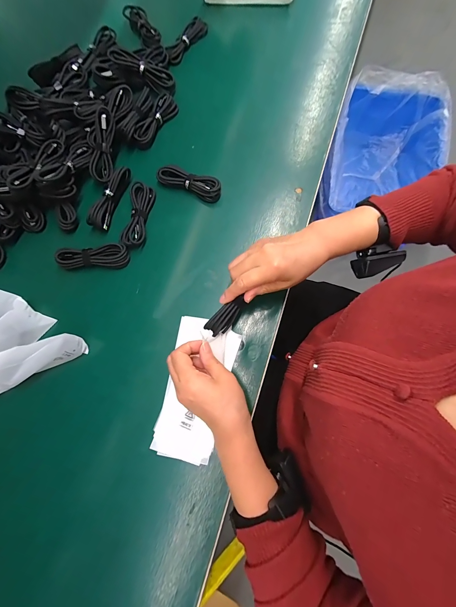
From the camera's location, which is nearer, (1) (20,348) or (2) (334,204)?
(1) (20,348)

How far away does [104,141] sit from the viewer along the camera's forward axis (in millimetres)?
425

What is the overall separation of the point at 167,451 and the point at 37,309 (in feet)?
0.935

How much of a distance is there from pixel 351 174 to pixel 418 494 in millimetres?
1506

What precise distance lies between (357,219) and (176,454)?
38.5cm

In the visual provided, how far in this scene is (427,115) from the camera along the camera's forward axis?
118.5 cm

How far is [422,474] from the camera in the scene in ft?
0.517

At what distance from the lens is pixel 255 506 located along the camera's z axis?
0.273 m

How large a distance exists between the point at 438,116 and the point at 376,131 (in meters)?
0.267

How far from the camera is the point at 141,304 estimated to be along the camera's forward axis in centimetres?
40.3

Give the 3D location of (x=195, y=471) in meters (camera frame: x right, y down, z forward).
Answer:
(-0.043, 0.217, 0.344)

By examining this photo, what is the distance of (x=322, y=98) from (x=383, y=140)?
1.186 meters

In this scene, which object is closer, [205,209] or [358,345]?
[358,345]

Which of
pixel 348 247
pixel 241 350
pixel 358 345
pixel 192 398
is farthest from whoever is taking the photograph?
pixel 241 350

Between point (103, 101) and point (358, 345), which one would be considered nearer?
point (358, 345)

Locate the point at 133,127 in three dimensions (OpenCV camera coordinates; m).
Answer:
(-0.158, -0.297, 0.447)

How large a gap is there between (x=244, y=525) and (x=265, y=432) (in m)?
0.164

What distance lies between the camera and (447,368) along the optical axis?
0.593ft

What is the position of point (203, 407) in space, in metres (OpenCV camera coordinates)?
(-0.027, 0.115, 0.293)

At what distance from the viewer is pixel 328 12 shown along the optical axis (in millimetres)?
540

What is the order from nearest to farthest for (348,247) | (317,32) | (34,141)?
(348,247), (34,141), (317,32)

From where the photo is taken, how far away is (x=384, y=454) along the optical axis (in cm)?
17.7

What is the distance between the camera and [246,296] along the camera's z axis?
32.7 cm
